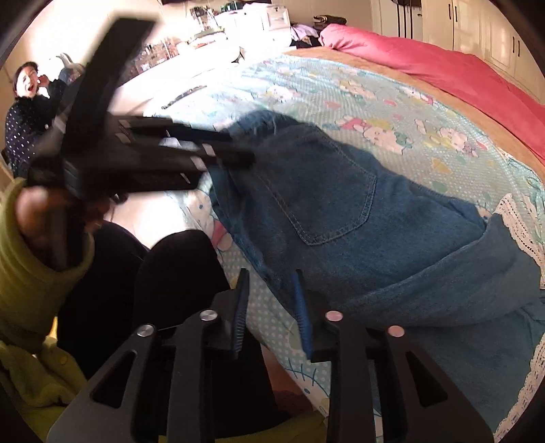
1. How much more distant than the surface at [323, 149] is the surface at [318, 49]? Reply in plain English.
The depth of the surface at [318, 49] minus the depth of the surface at [323, 149] comes out to 505 mm.
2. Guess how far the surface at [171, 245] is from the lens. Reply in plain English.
From where the picture was taken, the surface at [171, 245] is about 201 mm away.
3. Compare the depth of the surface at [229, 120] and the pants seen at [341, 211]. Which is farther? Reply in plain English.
Between the pants seen at [341, 211] and the surface at [229, 120], the one that lies farther from the camera is the surface at [229, 120].
